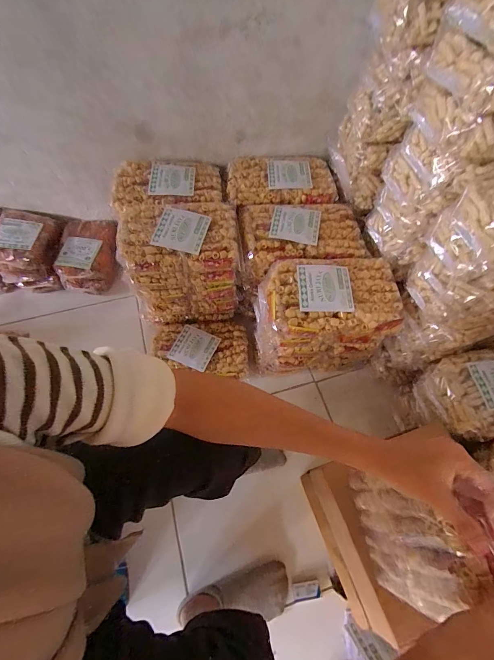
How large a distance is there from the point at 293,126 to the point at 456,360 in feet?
2.10

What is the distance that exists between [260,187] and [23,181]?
23.63 inches

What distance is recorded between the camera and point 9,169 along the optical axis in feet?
2.61

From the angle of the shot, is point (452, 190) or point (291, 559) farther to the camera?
point (291, 559)

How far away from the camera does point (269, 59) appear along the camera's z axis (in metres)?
0.65

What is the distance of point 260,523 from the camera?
66.4 cm

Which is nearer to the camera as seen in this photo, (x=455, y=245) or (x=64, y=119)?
(x=455, y=245)

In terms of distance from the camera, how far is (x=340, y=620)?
574 millimetres

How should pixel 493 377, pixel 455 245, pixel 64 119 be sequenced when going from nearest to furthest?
pixel 455 245
pixel 493 377
pixel 64 119

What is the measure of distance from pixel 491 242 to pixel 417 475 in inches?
13.82

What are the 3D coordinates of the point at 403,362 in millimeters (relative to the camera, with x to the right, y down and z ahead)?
(361, 76, 731)

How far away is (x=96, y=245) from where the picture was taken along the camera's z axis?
0.90 meters

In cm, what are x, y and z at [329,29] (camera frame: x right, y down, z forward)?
(16.4, -58.8, 63.1)

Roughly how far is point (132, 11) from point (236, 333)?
638mm

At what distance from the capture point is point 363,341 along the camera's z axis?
26.33 inches

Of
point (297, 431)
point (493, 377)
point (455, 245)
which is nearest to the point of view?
point (297, 431)

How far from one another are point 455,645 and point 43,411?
354 millimetres

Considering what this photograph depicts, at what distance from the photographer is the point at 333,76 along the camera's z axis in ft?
2.27

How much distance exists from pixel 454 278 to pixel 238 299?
1.466 ft

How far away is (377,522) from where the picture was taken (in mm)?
442

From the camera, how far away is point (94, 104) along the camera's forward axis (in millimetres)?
711

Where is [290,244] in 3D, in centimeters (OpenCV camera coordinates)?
(9.3, -17.7, 67.0)

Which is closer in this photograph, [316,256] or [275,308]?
[275,308]
